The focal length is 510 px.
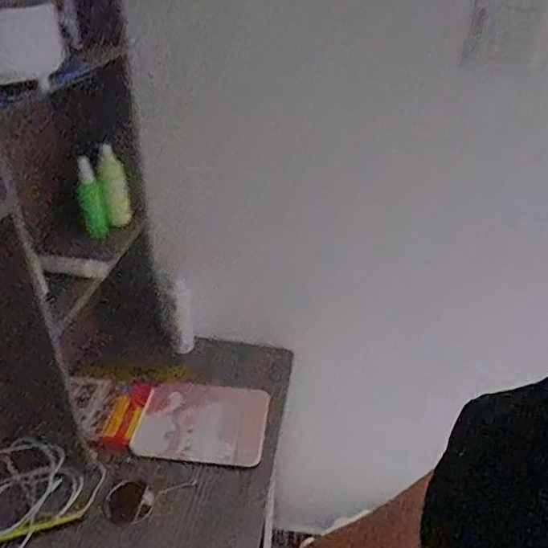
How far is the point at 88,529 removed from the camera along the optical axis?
68.3 centimetres

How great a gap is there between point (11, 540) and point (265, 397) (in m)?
0.405

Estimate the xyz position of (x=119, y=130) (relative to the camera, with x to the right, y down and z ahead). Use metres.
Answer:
(-0.226, -0.210, 0.750)

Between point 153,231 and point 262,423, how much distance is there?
1.205 feet

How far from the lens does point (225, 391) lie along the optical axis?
88.0cm

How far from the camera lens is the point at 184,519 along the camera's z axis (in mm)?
704

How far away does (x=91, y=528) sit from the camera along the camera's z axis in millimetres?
685

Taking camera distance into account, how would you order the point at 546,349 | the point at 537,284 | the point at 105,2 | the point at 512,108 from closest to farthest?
1. the point at 512,108
2. the point at 105,2
3. the point at 537,284
4. the point at 546,349

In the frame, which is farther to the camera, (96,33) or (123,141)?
(123,141)

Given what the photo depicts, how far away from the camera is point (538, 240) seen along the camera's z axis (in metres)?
0.716

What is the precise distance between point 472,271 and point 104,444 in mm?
624

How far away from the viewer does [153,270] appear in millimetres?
917

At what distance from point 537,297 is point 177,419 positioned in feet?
1.998

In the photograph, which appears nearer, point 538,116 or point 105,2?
point 538,116

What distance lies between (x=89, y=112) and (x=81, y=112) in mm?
11

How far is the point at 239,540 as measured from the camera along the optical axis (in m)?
0.687

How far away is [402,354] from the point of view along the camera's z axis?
96.5cm

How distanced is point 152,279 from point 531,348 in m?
0.685

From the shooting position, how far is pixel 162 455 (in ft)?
2.547

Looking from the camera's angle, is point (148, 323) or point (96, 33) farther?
point (148, 323)

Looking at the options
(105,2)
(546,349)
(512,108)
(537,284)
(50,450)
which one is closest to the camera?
(512,108)

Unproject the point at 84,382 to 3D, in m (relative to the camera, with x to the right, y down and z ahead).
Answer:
(-0.322, 0.185, 0.874)

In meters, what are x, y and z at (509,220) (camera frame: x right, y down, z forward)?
(0.311, -0.071, 0.678)
